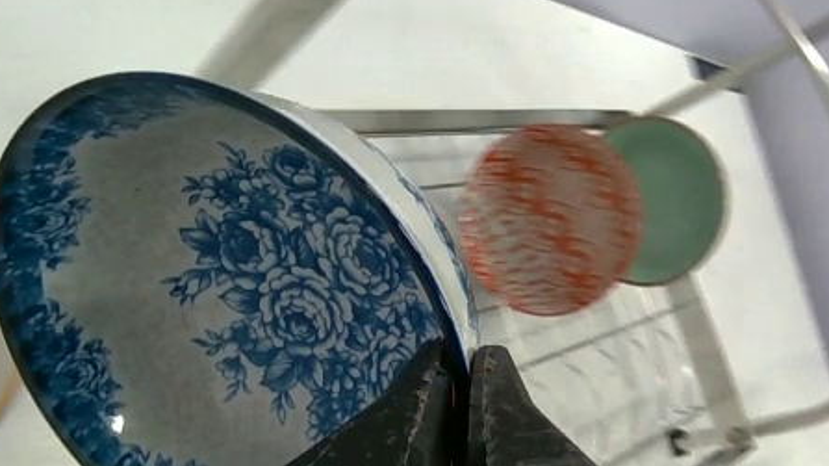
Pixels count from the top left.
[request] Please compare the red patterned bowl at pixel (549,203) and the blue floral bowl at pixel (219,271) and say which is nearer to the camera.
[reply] blue floral bowl
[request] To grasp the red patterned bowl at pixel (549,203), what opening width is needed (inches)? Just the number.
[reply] 4.5
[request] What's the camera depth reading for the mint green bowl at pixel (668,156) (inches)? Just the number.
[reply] 20.1
